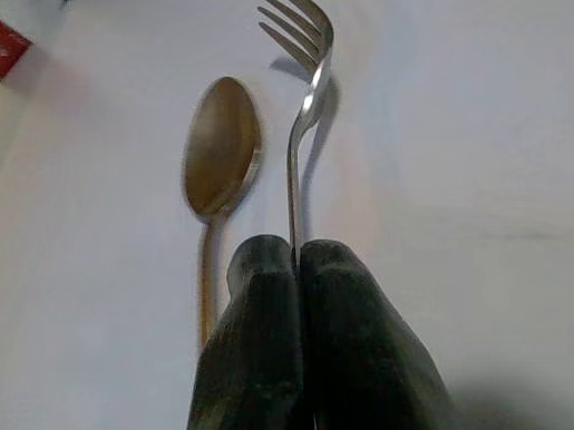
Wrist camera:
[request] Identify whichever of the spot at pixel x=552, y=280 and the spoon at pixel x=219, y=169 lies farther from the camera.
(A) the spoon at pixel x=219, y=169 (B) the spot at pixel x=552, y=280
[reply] (A)
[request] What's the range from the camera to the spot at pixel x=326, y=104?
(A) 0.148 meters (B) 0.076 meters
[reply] (A)
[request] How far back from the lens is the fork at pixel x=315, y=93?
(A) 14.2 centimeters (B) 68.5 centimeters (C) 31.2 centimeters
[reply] (A)
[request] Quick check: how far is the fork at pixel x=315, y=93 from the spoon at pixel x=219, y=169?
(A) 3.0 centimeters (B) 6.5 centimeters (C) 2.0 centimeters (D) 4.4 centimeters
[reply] (D)
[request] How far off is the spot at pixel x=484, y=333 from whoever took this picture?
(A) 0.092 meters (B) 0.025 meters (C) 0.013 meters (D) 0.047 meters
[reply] (A)
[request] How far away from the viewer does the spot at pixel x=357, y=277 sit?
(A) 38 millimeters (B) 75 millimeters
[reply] (B)
